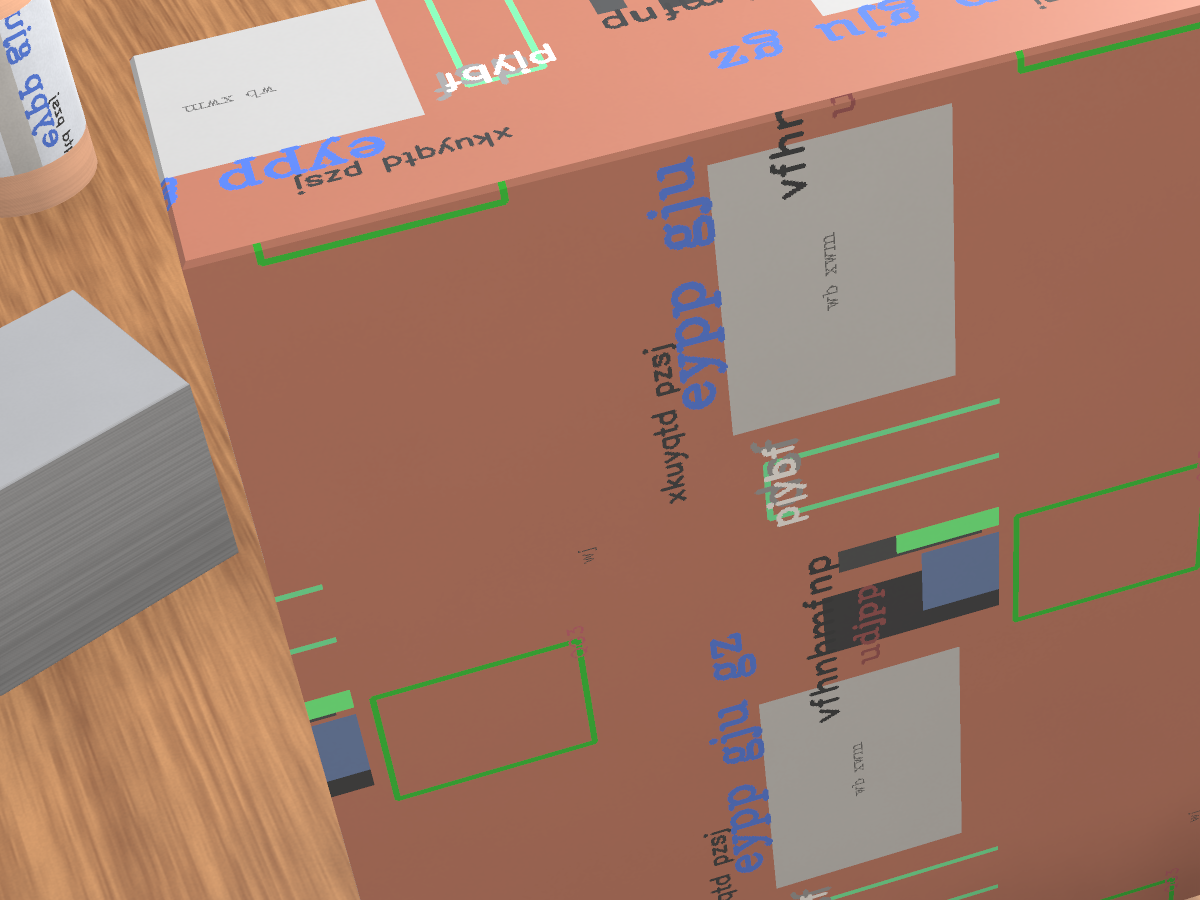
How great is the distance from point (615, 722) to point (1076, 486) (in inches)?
3.49

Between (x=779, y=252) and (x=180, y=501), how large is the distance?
26.6 cm

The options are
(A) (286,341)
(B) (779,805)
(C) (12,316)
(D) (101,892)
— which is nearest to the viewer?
(A) (286,341)

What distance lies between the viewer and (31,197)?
0.721m

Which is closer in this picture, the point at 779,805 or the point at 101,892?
the point at 779,805

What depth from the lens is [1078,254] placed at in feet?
1.182

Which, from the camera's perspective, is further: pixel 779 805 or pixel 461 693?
pixel 779 805

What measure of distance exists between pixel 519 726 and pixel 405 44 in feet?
0.382

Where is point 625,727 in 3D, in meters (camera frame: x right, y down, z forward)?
(0.004, 0.048, 0.398)

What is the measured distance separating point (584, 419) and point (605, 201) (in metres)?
0.039

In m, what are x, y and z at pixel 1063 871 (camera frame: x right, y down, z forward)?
(0.093, 0.084, 0.459)

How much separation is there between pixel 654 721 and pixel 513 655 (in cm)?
3.3

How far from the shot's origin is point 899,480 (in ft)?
1.246

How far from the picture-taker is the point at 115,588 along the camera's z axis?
1.870 ft

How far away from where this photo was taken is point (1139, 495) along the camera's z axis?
398 mm

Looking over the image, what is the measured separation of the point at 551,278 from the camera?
335mm

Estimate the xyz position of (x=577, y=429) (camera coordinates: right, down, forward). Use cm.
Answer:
(-0.3, -0.3, 35.4)

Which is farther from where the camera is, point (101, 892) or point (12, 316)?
point (12, 316)

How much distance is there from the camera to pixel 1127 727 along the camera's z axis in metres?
0.437

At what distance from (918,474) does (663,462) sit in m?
0.046

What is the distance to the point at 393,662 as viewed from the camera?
0.373 meters

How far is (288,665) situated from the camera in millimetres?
559

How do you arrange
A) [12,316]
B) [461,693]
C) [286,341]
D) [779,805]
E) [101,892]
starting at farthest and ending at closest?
[12,316], [101,892], [779,805], [461,693], [286,341]
